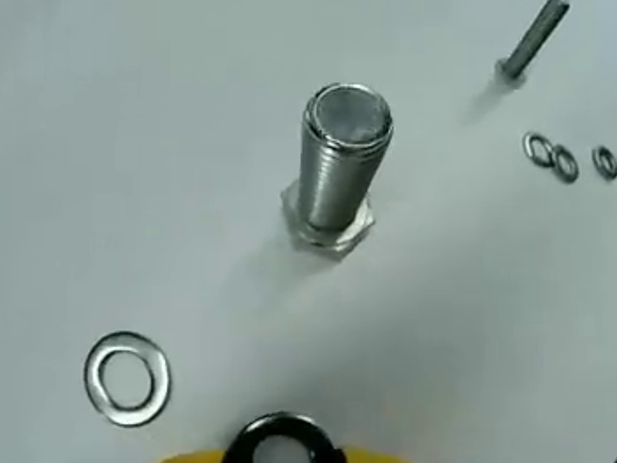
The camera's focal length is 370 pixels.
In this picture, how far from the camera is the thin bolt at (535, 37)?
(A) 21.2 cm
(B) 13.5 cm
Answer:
B
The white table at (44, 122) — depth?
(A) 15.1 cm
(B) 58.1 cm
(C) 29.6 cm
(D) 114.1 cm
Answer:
A
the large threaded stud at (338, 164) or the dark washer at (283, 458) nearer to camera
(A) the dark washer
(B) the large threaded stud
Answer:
B
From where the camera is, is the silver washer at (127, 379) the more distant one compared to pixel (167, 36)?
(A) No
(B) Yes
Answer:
A
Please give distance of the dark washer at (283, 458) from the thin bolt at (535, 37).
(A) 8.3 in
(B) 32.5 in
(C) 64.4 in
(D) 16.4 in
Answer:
A
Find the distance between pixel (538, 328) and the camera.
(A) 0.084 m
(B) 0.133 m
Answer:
B
